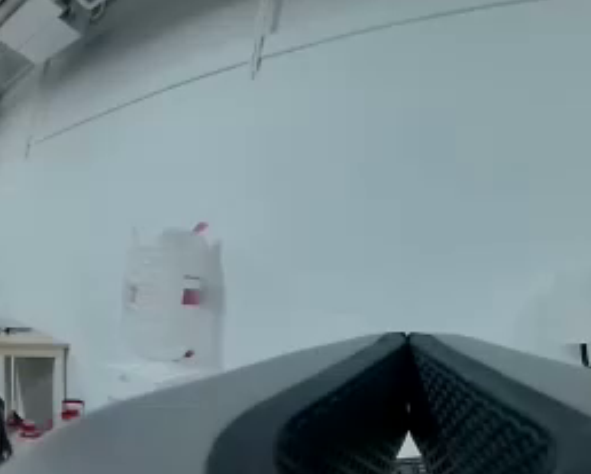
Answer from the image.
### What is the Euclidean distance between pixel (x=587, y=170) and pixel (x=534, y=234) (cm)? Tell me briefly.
Straight-line distance, pixel (x=587, y=170) to pixel (x=534, y=234): 26.8 centimetres.

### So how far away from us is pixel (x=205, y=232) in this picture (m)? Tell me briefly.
The distance between the lens and pixel (x=205, y=232) is 1.449 metres.

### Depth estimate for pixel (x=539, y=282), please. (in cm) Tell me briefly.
Relative to the camera, pixel (x=539, y=282) sits at a depth of 82.6 centimetres.

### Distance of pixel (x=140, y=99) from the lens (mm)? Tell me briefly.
The estimated depth of pixel (x=140, y=99) from the camera is 2072 millimetres.

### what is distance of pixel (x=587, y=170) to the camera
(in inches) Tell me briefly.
In camera coordinates, pixel (x=587, y=170) has a depth of 30.2 inches.

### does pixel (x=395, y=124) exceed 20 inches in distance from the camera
Yes

